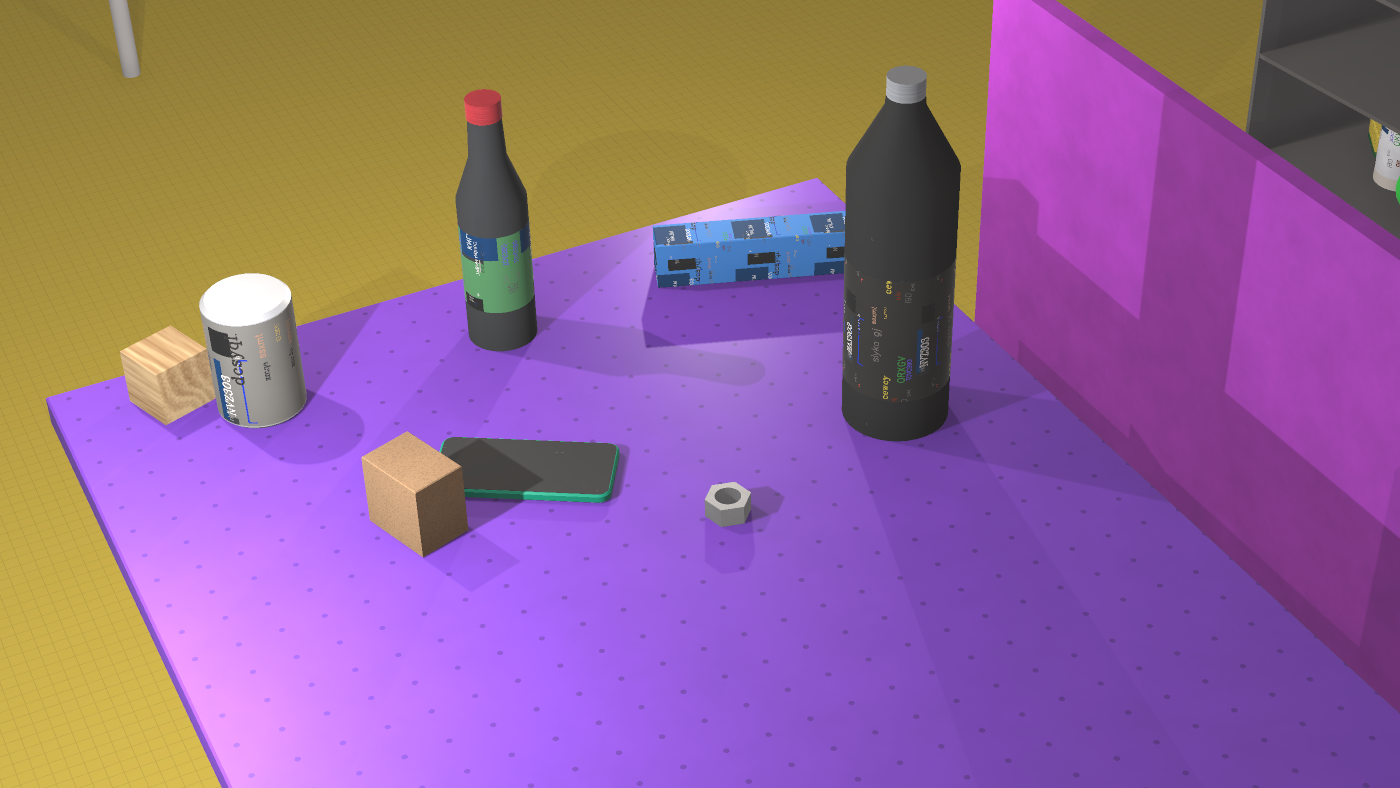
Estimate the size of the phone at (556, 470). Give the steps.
True size ≈ 12.3 cm
Edge pixels: (462, 467), (615, 473)
Size in the image = sqrt((615 - 462)^2 + (473 - 467)^2) = 153 px
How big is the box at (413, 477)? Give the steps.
True size ≈ 9.8 cm
Edge pixels: (407, 431), (424, 556)
Size in the image = sqrt((424 - 407)^2 + (556 - 431)^2) = 126 px
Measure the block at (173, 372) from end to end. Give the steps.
True size ≈ 7.7 cm
Edge pixels: (129, 395), (207, 355)
Size in the image = sqrt((207 - 129)^2 + (395 - 355)^2) = 88 px
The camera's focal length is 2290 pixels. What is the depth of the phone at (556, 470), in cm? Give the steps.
Depth = focal length * true size / size in the image = 2290 * 12.3 / 153 = 184.1 cm
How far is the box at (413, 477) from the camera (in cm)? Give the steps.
Depth = focal length * true size / size in the image = 2290 * 9.8 / 126 = 178.1 cm
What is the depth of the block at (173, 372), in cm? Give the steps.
Depth = focal length * true size / size in the image = 2290 * 7.7 / 88 = 200.4 cm
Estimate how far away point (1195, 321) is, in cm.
204.4
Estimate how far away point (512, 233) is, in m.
1.911
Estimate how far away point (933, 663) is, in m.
1.647
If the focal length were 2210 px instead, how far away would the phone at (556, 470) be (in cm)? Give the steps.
Depth = focal length * true size / size in the image = 2210 * 12.3 / 153 = 177.7 cm
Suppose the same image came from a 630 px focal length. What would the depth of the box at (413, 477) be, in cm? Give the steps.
Depth = focal length * true size / size in the image = 630 * 9.8 / 126 = 49.0 cm
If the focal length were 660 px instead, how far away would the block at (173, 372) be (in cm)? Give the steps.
Depth = focal length * true size / size in the image = 660 * 7.7 / 88 = 57.8 cm
